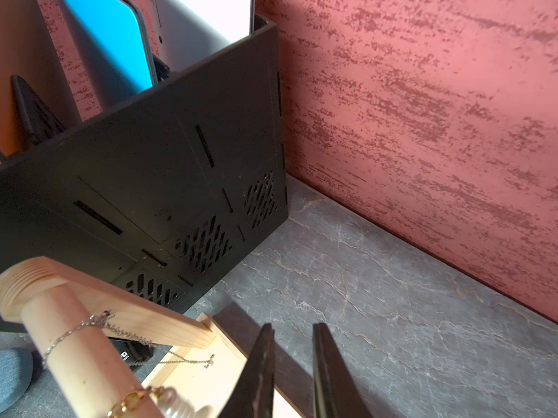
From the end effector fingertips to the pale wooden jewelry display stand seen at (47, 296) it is 10.7 cm.
